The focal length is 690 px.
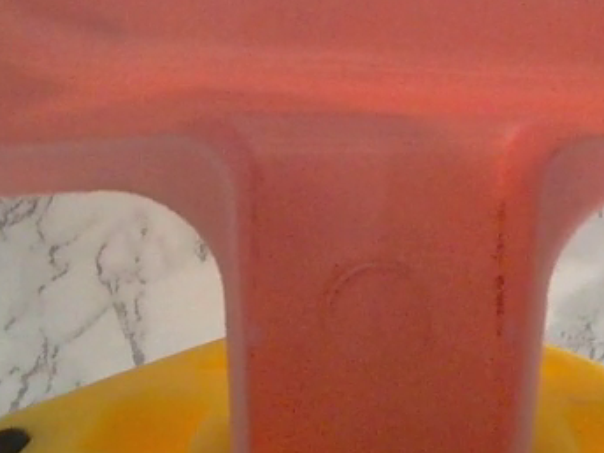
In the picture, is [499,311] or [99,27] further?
[99,27]

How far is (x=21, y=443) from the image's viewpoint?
0.07m

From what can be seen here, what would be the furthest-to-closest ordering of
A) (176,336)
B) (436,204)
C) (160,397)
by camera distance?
1. (176,336)
2. (160,397)
3. (436,204)

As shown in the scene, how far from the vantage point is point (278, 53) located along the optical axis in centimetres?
9.1

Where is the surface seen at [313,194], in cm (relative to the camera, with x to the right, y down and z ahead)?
(0.1, -0.3, 5.3)

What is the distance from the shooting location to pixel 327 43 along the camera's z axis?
0.297ft

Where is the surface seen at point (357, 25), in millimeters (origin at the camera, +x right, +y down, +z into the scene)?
(7, -27, 89)

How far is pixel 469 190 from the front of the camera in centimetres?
5.2

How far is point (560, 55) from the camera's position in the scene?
0.09 metres

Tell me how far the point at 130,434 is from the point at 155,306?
5.3 centimetres

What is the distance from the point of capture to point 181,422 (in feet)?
0.24

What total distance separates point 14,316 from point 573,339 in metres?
0.10

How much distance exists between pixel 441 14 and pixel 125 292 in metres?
0.07

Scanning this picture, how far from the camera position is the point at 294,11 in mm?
89

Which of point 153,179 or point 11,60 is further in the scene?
point 11,60

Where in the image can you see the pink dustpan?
[378, 85]

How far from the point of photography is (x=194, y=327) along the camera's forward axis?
0.13 m
